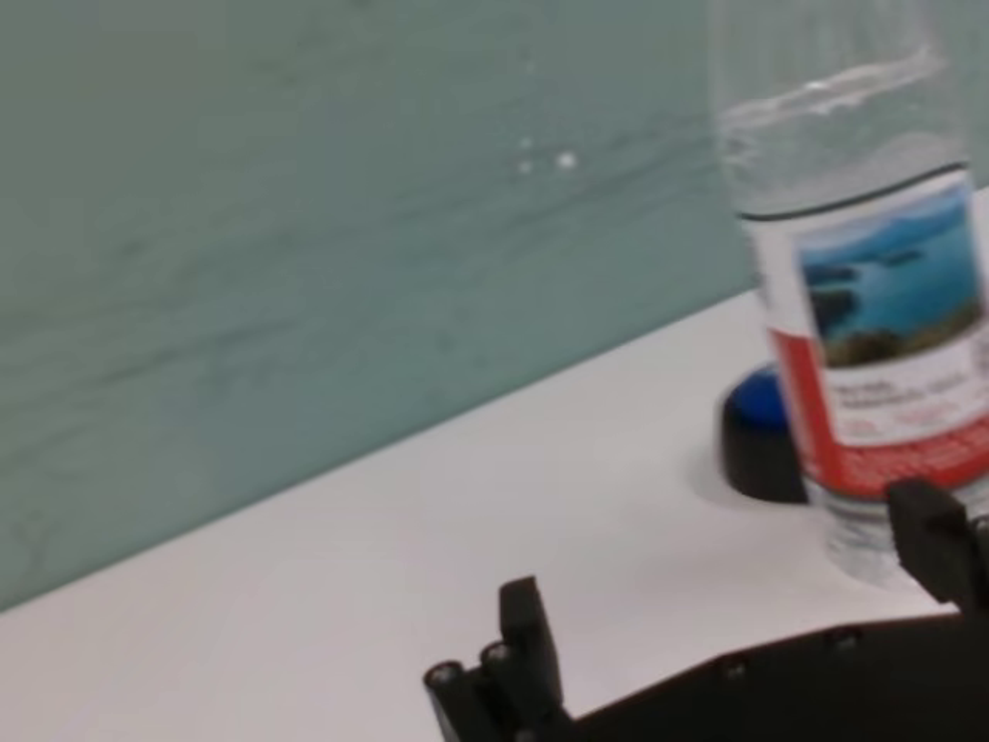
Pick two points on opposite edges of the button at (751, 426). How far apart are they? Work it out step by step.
Real size ≈ 5.1 cm
Opposite edges: (741, 382), (768, 501)
Apparent size = √((768 − 741)² + (501 − 382)²) = 122 px
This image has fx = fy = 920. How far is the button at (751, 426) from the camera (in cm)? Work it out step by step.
Depth = focal length × real size ÷ apparent size = 920 × 5.1 ÷ 122 = 38.5 cm
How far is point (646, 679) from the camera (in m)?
0.291
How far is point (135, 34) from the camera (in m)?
0.479
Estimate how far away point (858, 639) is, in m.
0.137
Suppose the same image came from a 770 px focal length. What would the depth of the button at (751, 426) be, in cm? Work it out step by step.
Depth = focal length × real size ÷ apparent size = 770 × 5.1 ÷ 122 = 32.2 cm
